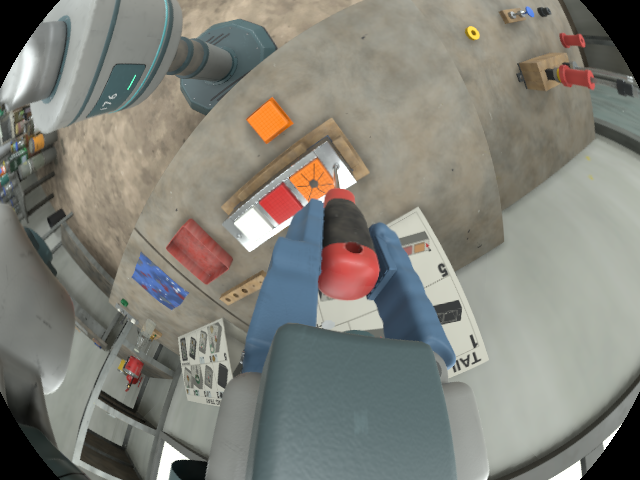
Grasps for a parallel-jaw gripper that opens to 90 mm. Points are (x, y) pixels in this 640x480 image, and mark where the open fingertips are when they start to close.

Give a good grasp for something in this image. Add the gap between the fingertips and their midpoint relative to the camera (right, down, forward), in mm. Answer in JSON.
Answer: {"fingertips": [[253, 133], [286, 107]], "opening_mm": 69, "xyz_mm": [-79, -188, 293]}

